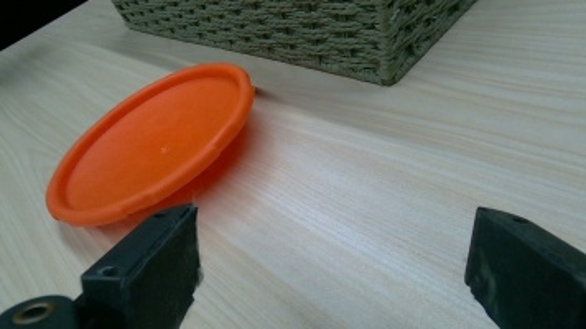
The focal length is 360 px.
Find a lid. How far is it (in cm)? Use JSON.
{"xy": [158, 139], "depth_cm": 25.5}
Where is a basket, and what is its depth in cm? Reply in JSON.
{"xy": [362, 40], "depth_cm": 21.7}
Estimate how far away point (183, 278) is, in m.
0.085
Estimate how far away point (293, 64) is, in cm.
27.8
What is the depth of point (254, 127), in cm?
24.1
